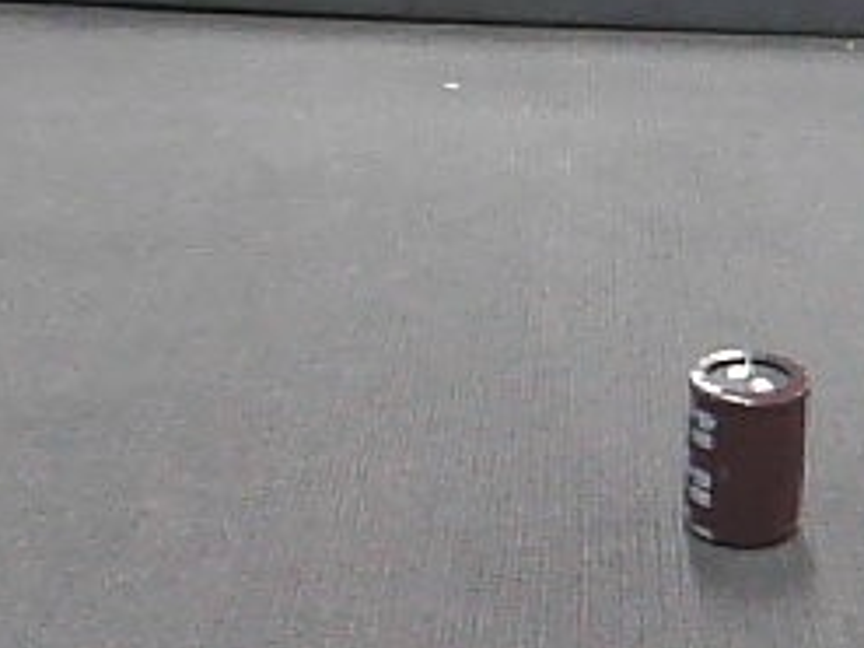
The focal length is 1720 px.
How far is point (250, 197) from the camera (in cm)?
65.1
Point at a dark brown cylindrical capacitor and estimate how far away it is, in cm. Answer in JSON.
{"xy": [750, 397], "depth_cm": 41.7}
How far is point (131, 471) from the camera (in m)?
0.460
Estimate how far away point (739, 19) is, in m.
0.876
